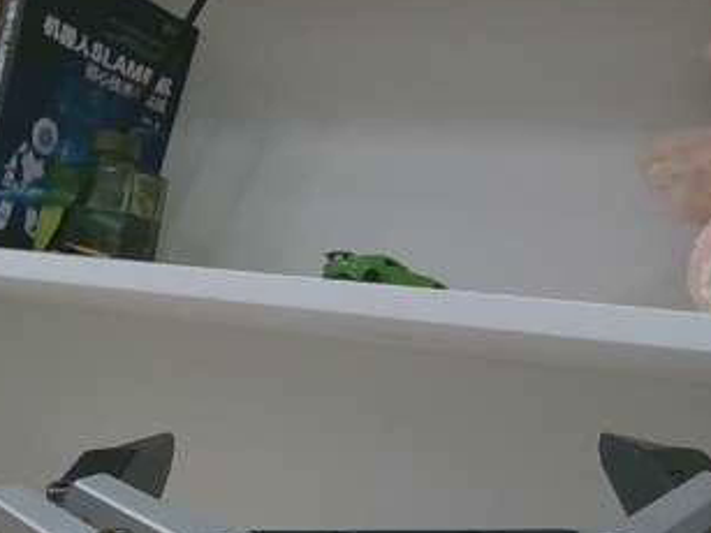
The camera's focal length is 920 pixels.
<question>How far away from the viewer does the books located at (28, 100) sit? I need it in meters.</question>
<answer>0.70 m</answer>
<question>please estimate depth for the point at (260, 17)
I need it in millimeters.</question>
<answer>821 mm</answer>
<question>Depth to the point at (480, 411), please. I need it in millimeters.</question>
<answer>690 mm</answer>
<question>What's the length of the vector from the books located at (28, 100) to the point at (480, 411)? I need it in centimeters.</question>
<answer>42 cm</answer>
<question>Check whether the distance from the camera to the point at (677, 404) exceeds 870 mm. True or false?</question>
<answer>false</answer>
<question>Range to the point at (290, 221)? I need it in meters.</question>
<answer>0.77 m</answer>
